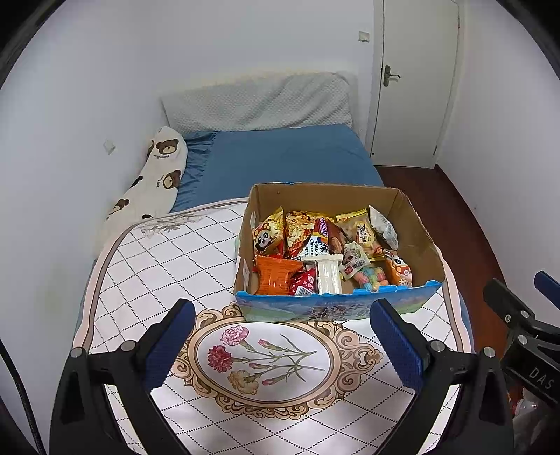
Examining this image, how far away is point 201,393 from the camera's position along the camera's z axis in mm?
275

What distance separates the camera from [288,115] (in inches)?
58.19

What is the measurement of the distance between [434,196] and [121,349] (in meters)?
2.19

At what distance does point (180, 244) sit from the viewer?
0.44 metres

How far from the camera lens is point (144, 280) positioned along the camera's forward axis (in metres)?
0.38

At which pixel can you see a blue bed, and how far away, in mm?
(280,153), 1287 mm

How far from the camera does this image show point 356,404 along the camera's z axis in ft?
0.85

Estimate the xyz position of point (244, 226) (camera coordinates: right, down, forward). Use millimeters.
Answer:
(-64, -19, 366)

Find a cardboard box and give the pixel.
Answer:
(421, 241)

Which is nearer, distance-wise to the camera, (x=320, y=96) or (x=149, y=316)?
(x=149, y=316)

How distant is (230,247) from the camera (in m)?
0.45

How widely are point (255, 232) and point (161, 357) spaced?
0.35m

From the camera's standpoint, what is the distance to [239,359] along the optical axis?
308mm

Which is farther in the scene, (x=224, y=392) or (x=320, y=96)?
(x=320, y=96)

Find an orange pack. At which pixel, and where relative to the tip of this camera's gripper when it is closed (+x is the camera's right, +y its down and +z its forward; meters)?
(275, 275), offset (-0.010, 0.029, 0.222)

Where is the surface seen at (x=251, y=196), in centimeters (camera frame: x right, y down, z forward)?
(-5.9, -8.0, 41.3)

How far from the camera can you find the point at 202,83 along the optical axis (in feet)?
4.18

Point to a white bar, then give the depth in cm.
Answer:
(328, 272), 36.0 cm

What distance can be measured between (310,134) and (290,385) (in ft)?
4.96

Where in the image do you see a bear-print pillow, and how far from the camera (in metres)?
(153,175), 1.128 metres

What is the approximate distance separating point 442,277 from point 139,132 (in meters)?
1.71

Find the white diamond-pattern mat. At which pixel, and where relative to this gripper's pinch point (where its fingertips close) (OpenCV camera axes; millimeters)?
(165, 266), offset (-245, 27, 273)

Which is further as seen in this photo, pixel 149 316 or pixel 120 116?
pixel 120 116
